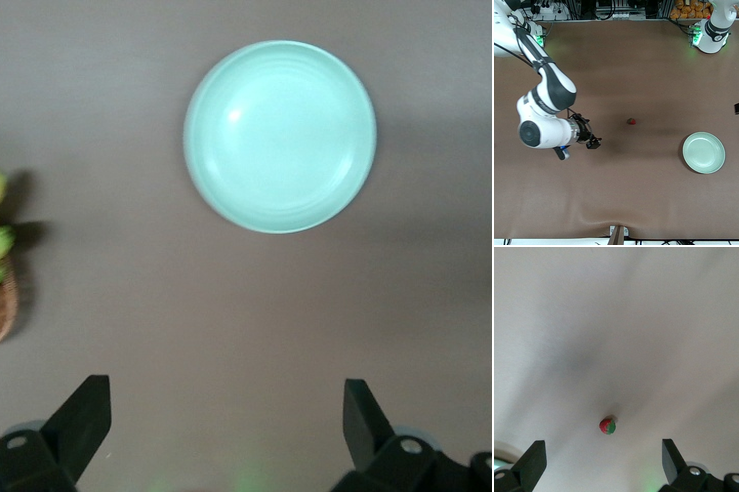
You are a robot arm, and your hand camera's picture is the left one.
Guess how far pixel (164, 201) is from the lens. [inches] Looks like 18.6in.
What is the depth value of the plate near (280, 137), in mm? That's 438mm.
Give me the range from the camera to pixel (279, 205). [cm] The depth is 46.0cm.
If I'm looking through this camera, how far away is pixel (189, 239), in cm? Close to 48.7cm.
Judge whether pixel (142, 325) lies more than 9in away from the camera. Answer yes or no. Yes.
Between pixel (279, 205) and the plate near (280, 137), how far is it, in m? Roughly 0.077m.
